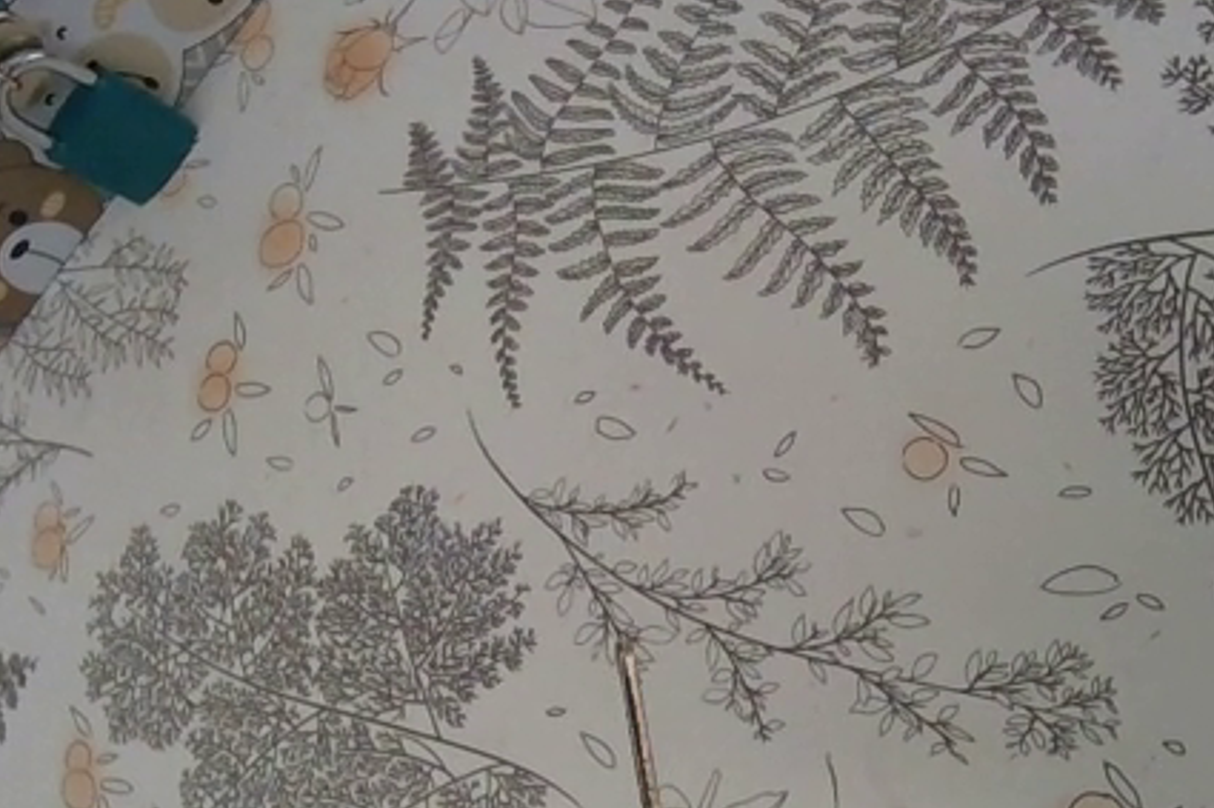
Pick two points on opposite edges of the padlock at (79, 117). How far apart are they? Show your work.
Real span ~ 2.3 cm
Edges: (55, 161), (105, 72)
Span in the image = sqrt((105 - 55)**2 + (161 - 72)**2) = 102 px
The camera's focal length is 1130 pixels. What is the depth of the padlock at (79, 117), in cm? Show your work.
Depth = focal length * real span / span in the image = 1130 * 2.3 / 102 = 25.5 cm
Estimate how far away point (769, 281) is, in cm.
20.3
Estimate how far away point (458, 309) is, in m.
0.231
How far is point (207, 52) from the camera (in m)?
0.272
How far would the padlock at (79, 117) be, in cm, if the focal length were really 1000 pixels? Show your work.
Depth = focal length * real span / span in the image = 1000 * 2.3 / 102 = 22.5 cm
